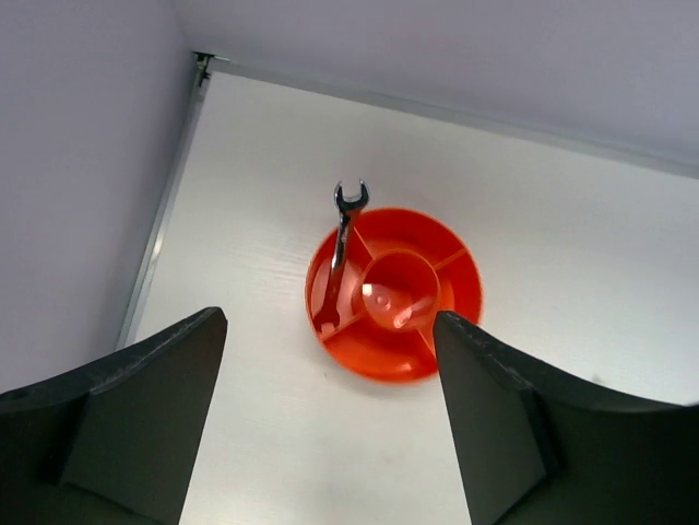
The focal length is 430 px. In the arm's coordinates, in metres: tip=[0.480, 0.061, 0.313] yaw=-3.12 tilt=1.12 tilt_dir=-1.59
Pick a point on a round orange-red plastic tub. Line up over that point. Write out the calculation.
Round orange-red plastic tub: at (390, 371)
Spot straight below the gripper: (312, 353)
Gap right in the image ≈ 0.072 m
Gap up in the image ≈ -0.018 m
Image right, in the arm's axes = (cos(yaw), sin(yaw)) = (cos(-3.12), sin(-3.12)) = (-1.000, -0.022)
Image up, in the arm's axes = (-sin(yaw), cos(yaw)) = (0.022, -1.000)
Move = gap right * image right + gap up * image up = 0.072 * (-1.000, -0.022) + (-0.018) * (0.022, -1.000) = (-0.072, 0.016) m
Target = tip + move = (0.480, 0.061) + (-0.072, 0.016) = (0.408, 0.077) m
Length of the move = sqrt((-0.072)^2 + 0.016^2) = 0.074 m
Already lined up (within 0.02 m)? 0.074 >= 0.02, so no
